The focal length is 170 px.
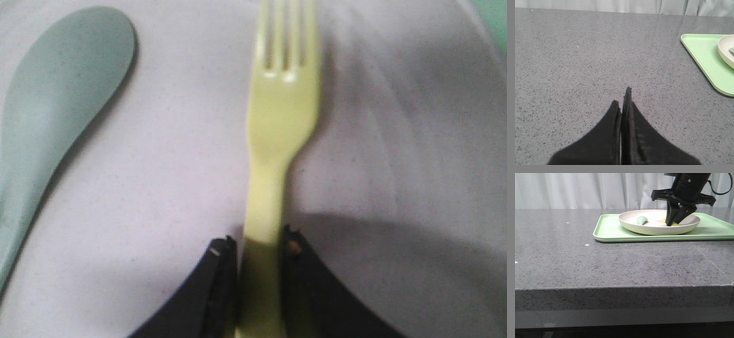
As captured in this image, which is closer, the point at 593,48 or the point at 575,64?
the point at 575,64

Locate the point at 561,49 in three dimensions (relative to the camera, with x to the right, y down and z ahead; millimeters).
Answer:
(-166, -65, 445)

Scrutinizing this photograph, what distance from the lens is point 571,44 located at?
0.470 meters

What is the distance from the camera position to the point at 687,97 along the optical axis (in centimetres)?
34.3

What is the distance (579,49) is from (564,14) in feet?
0.836

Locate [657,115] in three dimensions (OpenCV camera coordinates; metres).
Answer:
(0.060, 0.073, 0.303)

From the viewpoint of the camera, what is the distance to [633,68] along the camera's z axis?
1.332ft

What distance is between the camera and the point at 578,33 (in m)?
0.526

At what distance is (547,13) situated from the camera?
2.060 ft

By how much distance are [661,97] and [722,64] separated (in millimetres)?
221

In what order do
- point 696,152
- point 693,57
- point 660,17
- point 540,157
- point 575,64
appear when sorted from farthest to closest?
1. point 660,17
2. point 693,57
3. point 575,64
4. point 696,152
5. point 540,157

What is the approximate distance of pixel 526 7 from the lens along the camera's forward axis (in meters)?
0.652

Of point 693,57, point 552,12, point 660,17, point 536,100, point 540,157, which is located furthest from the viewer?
point 660,17

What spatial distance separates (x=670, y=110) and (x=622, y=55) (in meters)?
0.197

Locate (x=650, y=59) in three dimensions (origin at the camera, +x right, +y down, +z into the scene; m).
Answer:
(0.068, -0.039, 0.438)

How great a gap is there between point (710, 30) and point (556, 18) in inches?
21.75

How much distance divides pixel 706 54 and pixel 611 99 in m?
0.312

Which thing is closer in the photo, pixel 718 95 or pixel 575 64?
pixel 718 95

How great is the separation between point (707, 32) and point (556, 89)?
52.8 cm

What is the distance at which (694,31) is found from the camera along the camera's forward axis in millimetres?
595

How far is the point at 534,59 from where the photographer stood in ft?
1.325

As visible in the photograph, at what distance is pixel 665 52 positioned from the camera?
1.556 feet
